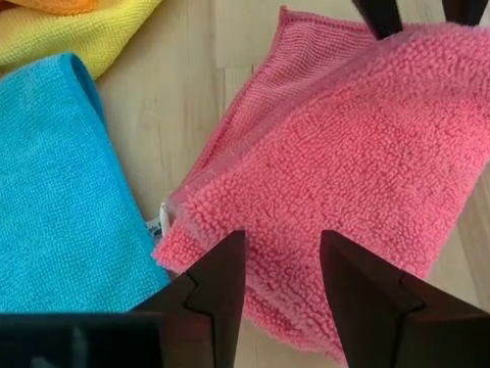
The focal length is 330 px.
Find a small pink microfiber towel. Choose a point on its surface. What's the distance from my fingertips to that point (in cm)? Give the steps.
Where the fingertips would meet: at (291, 242), depth ≈ 10.9 cm
Small pink microfiber towel: at (366, 123), depth ≈ 13.8 cm
Ahead = object depth − fingertip depth = 13.8 − 10.9 = 2.9 cm
Right of the fingertips ≈ 3.4 cm
Down from the fingertips ≈ -4.4 cm
Distance = √(ahead² + right² + down²) = √(2.9² + 3.4² + (-4.4)²) = 6.3 cm
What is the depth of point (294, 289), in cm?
12.0
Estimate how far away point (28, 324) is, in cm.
3.5
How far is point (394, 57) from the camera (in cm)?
13.3
